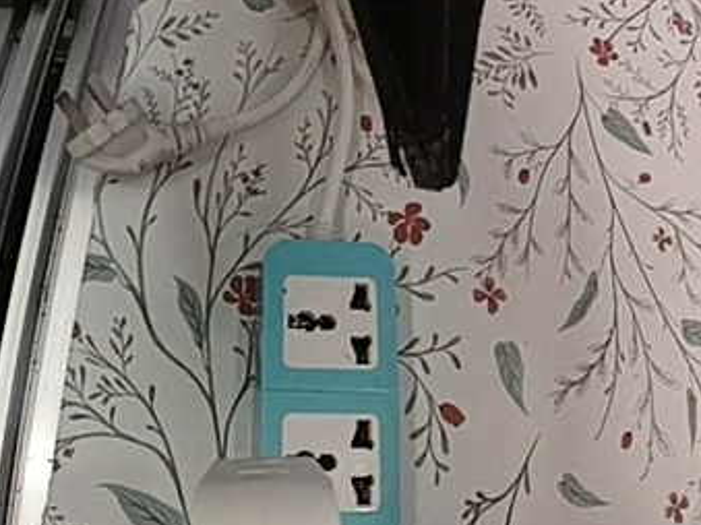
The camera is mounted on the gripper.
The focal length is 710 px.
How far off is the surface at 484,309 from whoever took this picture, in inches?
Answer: 11.7
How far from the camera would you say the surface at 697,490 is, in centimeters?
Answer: 29.1
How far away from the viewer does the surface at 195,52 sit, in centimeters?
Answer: 31.0
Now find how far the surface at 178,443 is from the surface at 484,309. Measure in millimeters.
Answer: 137
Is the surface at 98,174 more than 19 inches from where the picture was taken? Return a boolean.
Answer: false
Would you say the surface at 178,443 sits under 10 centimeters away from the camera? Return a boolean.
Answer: false
